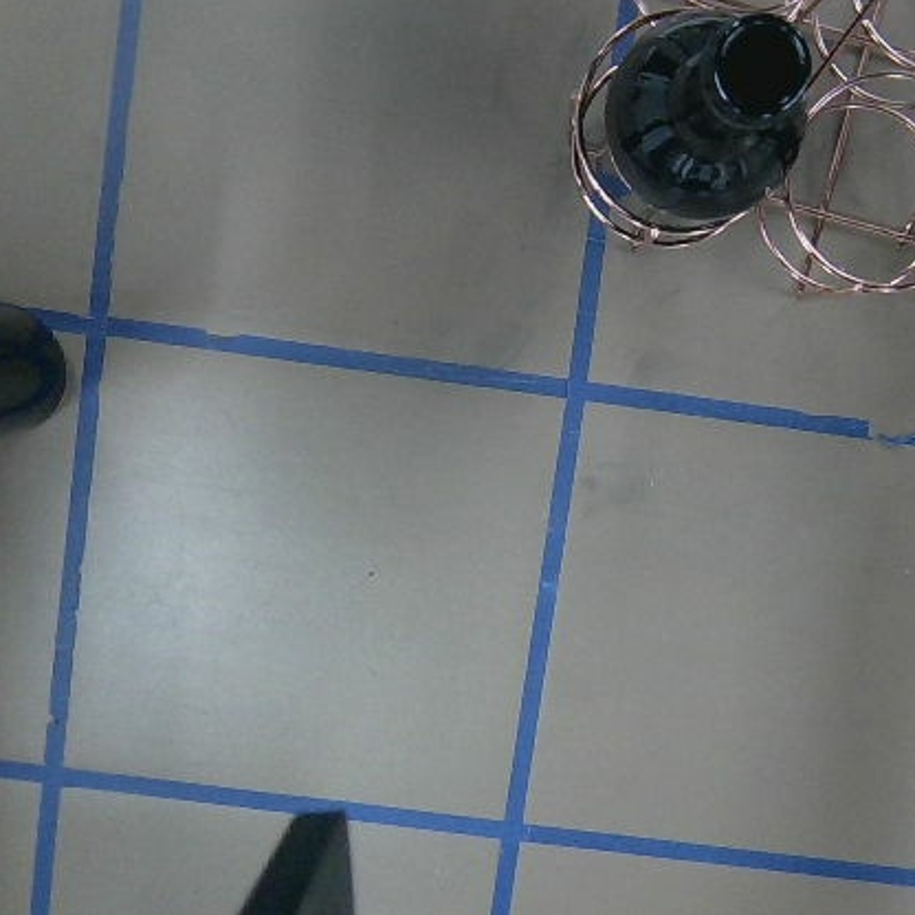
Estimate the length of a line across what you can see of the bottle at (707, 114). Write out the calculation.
True span: about 6.9 cm
Edges: (703, 221), (711, 14)
Apparent span = sqrt((711 - 703)^2 + (221 - 14)^2) = 207 px
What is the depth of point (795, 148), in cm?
35.5
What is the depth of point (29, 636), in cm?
52.7
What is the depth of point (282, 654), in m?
0.53
